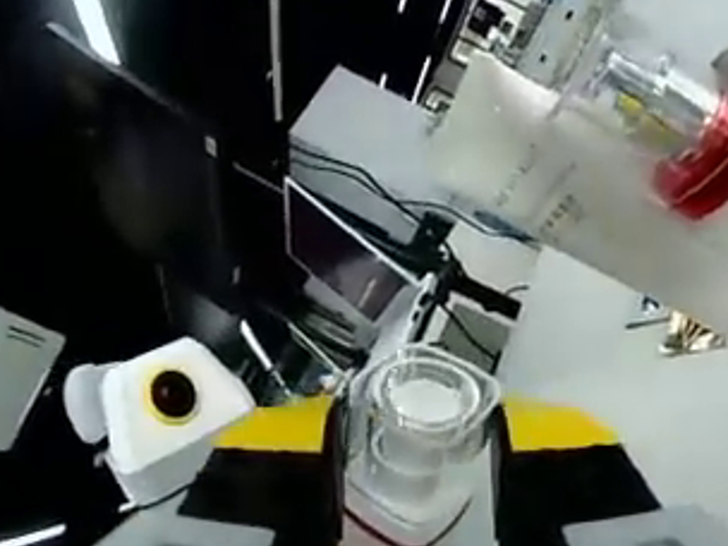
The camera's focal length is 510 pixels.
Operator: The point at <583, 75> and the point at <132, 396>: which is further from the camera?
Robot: point at <132, 396>
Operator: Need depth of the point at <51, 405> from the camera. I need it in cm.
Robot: 295.9
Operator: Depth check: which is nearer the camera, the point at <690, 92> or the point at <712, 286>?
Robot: point at <690, 92>
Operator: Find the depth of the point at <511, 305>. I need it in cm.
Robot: 84.0
